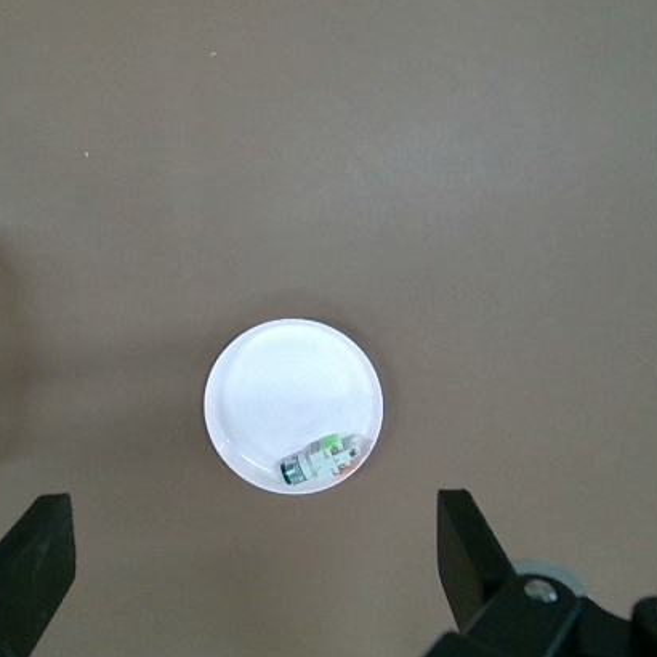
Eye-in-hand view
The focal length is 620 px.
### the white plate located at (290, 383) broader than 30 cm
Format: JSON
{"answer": false}

